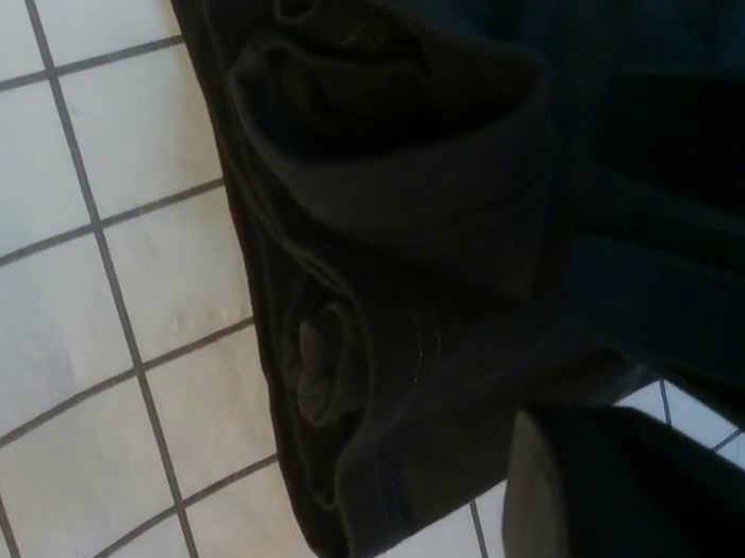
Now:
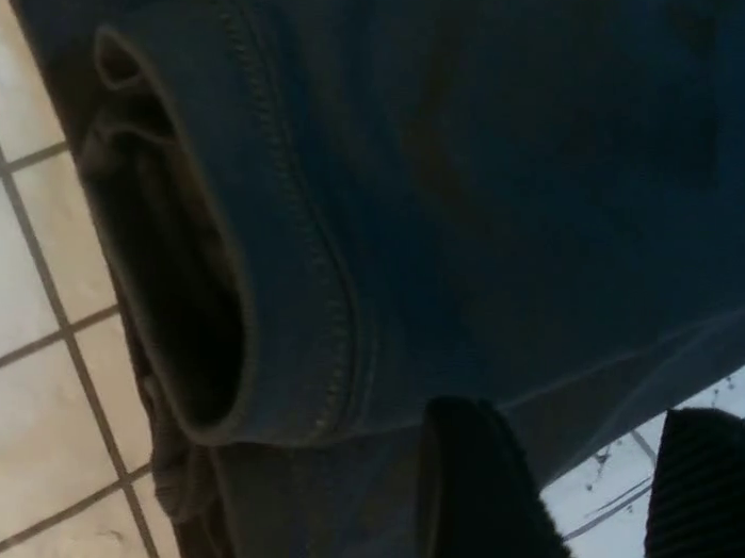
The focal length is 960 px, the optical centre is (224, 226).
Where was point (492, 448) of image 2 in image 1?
on the gripper
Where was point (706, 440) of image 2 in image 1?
on the gripper
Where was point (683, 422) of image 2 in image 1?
on the gripper
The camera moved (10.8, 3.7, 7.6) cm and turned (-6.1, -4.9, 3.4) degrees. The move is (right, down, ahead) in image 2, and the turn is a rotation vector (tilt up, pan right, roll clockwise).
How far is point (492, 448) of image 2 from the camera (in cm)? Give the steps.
Same point in image 1: it moves with the camera, so can't triangulate
Depth ~ 10.1 cm
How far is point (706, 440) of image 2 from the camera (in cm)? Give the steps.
Same point in image 1: it moves with the camera, so can't triangulate
Depth ~ 10.5 cm
